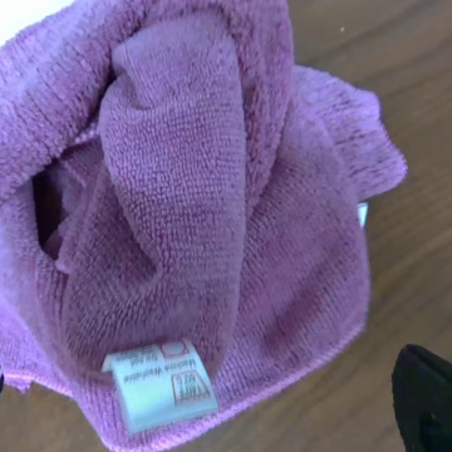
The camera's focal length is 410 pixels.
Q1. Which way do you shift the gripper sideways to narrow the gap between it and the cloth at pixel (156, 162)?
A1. left

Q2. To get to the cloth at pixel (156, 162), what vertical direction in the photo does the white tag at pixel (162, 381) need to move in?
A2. up

